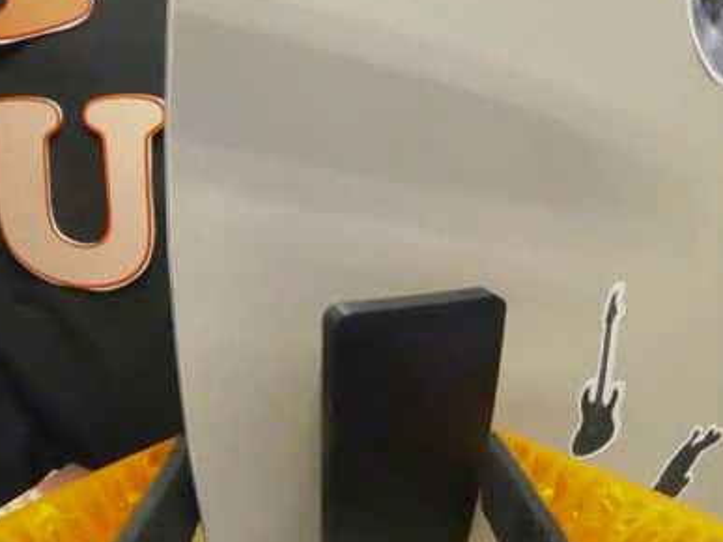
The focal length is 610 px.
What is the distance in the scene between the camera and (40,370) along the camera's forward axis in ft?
2.54

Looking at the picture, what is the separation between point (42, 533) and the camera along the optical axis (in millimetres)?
98

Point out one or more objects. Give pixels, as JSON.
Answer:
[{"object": "pale shoe cabinet door", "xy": [479, 113]}, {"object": "guitar", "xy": [602, 374]}]

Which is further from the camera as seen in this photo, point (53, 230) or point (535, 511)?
point (53, 230)

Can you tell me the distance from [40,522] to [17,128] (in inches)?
29.92

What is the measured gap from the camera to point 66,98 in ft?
2.23

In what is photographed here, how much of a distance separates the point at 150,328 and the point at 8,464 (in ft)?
1.38

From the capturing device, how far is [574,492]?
12.1 centimetres

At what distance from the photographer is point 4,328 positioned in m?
0.77

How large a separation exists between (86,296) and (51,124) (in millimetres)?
259

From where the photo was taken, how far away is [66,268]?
0.73 meters

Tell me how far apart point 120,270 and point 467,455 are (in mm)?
663

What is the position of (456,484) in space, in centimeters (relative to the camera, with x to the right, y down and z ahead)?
(2.4, 6.2, 14.4)

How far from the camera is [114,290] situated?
0.73 m

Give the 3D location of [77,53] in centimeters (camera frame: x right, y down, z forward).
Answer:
(-36.1, -30.5, 66.7)

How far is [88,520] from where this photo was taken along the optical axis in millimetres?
107
